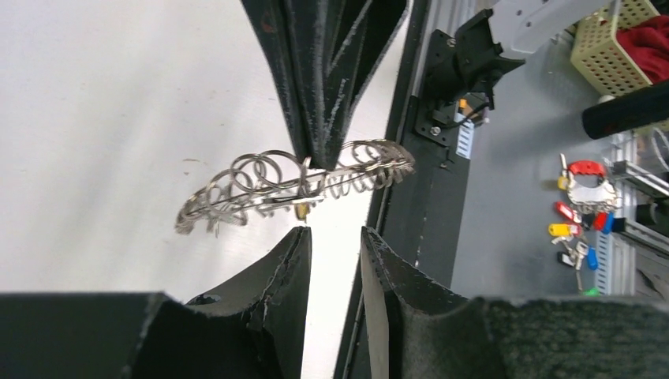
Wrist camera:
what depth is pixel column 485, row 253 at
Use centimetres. From the viewpoint of this photo, pixel column 485, row 253 is 54.1 centimetres away.
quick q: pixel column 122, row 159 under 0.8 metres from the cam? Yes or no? yes
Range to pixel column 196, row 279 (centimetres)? From the lens, pixel column 196, row 279 is about 37.3 centimetres away.
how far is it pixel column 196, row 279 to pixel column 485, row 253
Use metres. The straight-line distance between pixel column 196, row 279 and pixel column 485, row 253 is 0.424 metres.
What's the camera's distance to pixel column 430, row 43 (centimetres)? The camera sees pixel column 430, row 43 at a depth of 56.4 centimetres.
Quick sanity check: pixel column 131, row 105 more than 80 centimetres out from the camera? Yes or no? no
